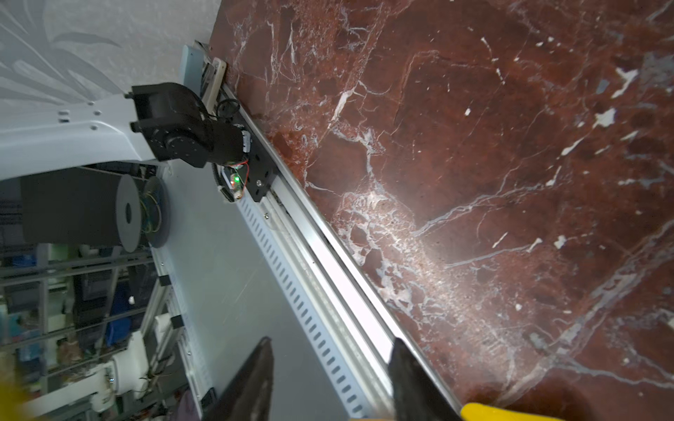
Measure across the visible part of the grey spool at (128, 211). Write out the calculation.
True size ≈ 19.9 cm
Endpoints: (128, 175), (128, 252)
Size in the image = 252 - 175 = 77 px
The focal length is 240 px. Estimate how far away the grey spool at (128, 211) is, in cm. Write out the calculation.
Distance from the camera = focal length * true size / size in the image = 240 * 19.9 / 77 = 62.0 cm
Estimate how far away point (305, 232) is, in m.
0.332
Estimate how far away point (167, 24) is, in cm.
49.9
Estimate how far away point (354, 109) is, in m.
0.280
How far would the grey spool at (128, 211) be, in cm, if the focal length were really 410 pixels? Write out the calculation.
Distance from the camera = focal length * true size / size in the image = 410 * 19.9 / 77 = 106.0 cm
